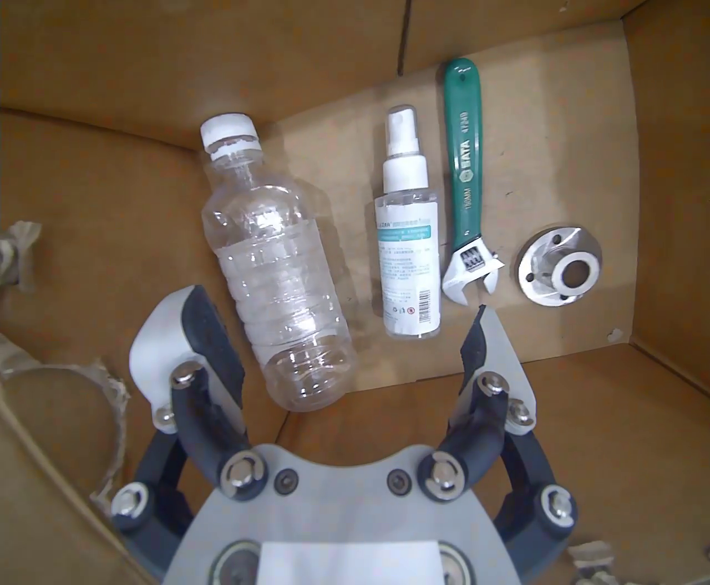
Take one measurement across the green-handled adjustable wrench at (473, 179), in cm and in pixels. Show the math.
Physical size ≈ 12.7 cm
Edges: (473, 280), (474, 66)
Size in the image = sqrt((474 - 473)^2 + (280 - 66)^2) = 214 px
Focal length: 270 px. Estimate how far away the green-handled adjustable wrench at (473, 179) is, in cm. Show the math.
Distance = focal length * physical size / size in the image = 270 * 12.7 / 214 = 16.0 cm
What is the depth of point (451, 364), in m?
0.223
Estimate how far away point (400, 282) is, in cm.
16.8
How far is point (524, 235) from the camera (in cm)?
18.0
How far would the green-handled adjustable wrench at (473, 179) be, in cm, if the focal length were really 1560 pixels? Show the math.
Distance = focal length * physical size / size in the image = 1560 * 12.7 / 214 = 92.6 cm
